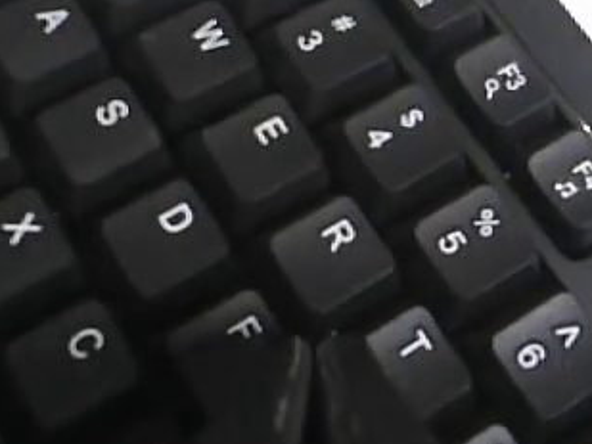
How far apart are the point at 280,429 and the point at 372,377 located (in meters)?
0.015

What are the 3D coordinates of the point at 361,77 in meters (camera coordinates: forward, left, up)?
(0.143, -0.010, 0.022)

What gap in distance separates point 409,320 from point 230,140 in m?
0.036

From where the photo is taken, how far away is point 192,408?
0.411 feet

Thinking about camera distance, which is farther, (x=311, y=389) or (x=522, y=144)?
(x=522, y=144)

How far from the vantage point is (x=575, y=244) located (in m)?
0.138

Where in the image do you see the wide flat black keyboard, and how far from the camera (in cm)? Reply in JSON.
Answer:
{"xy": [177, 230], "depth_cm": 13.2}

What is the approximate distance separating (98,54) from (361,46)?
1.57 inches

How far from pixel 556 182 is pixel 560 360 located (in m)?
0.026

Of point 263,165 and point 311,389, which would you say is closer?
point 311,389

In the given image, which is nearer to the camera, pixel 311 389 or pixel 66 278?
pixel 311 389

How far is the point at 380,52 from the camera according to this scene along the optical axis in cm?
14.4

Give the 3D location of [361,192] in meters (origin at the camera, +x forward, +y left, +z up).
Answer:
(0.138, -0.010, 0.004)

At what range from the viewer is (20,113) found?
13.9cm

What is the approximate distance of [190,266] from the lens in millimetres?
131

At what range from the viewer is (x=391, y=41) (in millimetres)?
148

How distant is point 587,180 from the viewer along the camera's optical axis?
0.458 feet

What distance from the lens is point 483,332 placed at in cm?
13.2
